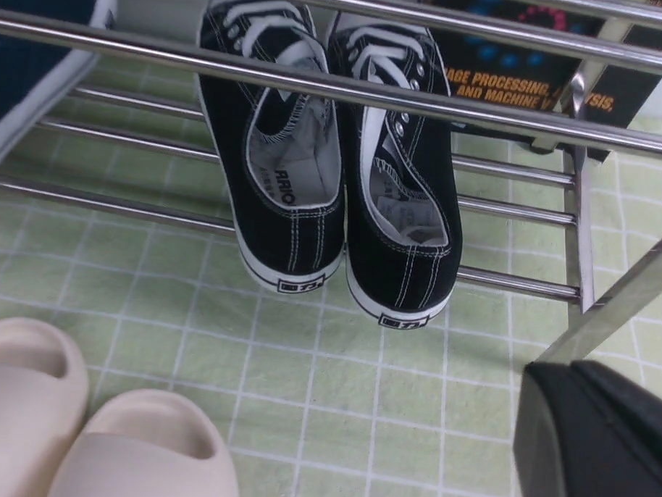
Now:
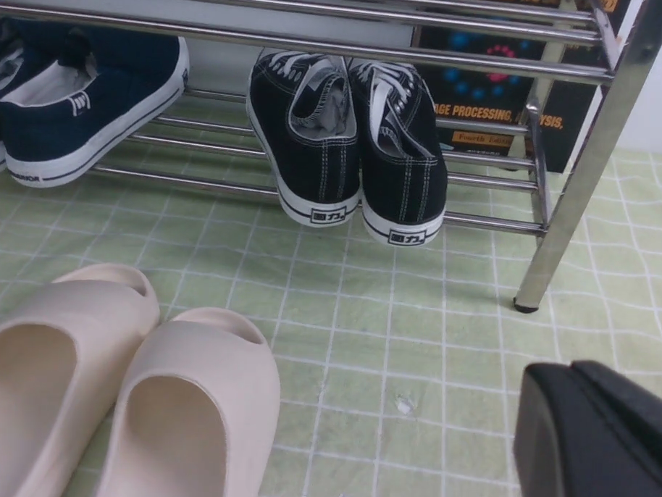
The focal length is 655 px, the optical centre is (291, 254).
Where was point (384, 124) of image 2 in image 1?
[380, 155]
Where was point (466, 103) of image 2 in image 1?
[490, 71]
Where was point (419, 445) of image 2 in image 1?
out of view
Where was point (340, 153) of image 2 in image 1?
[317, 223]
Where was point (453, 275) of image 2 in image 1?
[457, 322]
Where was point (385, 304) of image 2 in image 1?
[371, 367]
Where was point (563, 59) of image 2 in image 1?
[634, 36]
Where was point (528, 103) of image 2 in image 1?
[574, 77]
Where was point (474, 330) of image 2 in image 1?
[479, 406]
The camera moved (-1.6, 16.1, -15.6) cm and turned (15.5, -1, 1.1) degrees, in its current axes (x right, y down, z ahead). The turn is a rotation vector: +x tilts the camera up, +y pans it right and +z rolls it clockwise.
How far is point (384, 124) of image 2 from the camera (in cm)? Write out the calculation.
In image 1: (380, 155)
Lens distortion: small
Without the rotation = (380, 155) rotated by (-15.5, 1, -1.1) degrees = (391, 331)
Disparity in y = 331 - 124 = 207 px
Pixels from centre = 331 - 254 = 77 px
Depth = (focal length × move down - pixels from centre × move ahead) / disparity = (655 × 16.1 - 77 × (-15.6)) / 207 = (10545.5 - (-1201.2)) / 207 = 11746.7 / 207 = 56.7 cm
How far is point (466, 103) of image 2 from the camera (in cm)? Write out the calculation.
In image 1: (490, 71)
Lens distortion: small
Without the rotation = (490, 71) rotated by (-15.5, 1, -1.1) degrees = (493, 249)
Disparity in y = 249 - 103 = 146 px
Pixels from centre = 249 - 254 = -5 px
Depth = (focal length × move down - pixels from centre × move ahead) / disparity = (655 × 16.1 - (-5) × (-15.6)) / 146 = (10545.5 - 78) / 146 = 10467.5 / 146 = 71.7 cm
